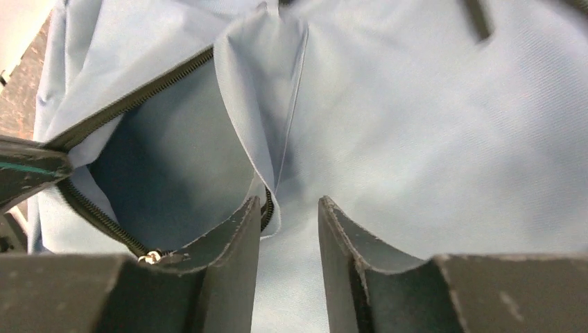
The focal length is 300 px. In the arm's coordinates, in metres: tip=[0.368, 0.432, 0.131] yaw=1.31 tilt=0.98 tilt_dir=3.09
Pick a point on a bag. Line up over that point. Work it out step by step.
Bag: at (401, 107)
Going straight down, the gripper lands at: (313, 197)
Offset right in the image ≈ 0.056 m
Offset up in the image ≈ 0.054 m
Image right, in the arm's axes = (cos(yaw), sin(yaw)) = (cos(1.31), sin(1.31)) = (0.258, 0.966)
Image up, in the arm's axes = (-sin(yaw), cos(yaw)) = (-0.966, 0.258)
Move = offset right × image right + offset up × image up = 0.056 × (0.258, 0.966) + 0.054 × (-0.966, 0.258) = (-0.038, 0.068) m
New position = tip + move = (0.368, 0.432) + (-0.038, 0.068) = (0.330, 0.500) m
Length of the move = √((-0.038)² + 0.068²) = 0.078 m
Lined up before the move (within 0.02 m)? 0.078 ≥ 0.02, so no
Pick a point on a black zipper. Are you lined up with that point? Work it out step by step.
Black zipper: at (72, 137)
Going straight down, the gripper lands at: (313, 197)
Offset right in the image ≈ -0.113 m
Offset up in the image ≈ 0.033 m
Image right, in the arm's axes = (cos(yaw), sin(yaw)) = (cos(1.31), sin(1.31)) = (0.258, 0.966)
Image up, in the arm's axes = (-sin(yaw), cos(yaw)) = (-0.966, 0.258)
Move = offset right × image right + offset up × image up = -0.113 × (0.258, 0.966) + 0.033 × (-0.966, 0.258) = (-0.061, -0.101) m
New position = tip + move = (0.368, 0.432) + (-0.061, -0.101) = (0.307, 0.331) m
Length of the move = √((-0.061)² + (-0.101)²) = 0.118 m
Lined up (within 0.02 m)? 0.118 ≥ 0.02, so no
